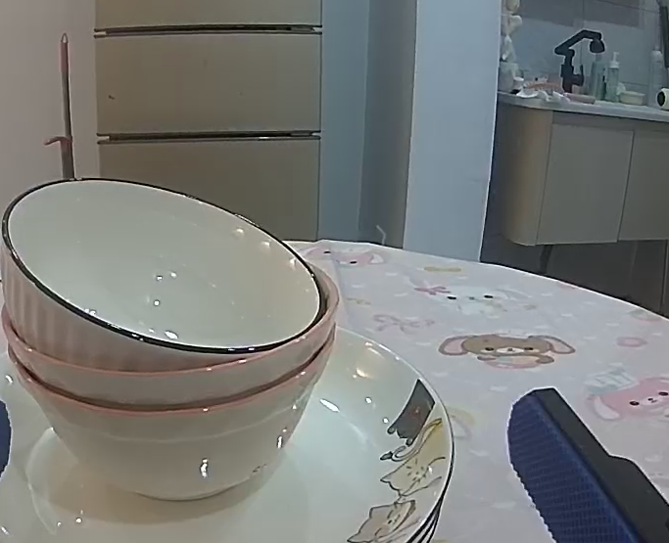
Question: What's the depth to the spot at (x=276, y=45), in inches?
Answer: Roughly 50.3 in.

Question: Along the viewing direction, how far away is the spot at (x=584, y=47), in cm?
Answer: Roughly 183.5 cm from the viewpoint.

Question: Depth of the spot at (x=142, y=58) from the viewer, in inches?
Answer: Around 48.3 in.

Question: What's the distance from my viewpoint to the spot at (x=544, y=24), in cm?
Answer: Its depth is about 187.7 cm.

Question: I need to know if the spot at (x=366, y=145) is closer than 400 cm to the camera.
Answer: yes

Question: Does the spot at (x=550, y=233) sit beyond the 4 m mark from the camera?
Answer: no

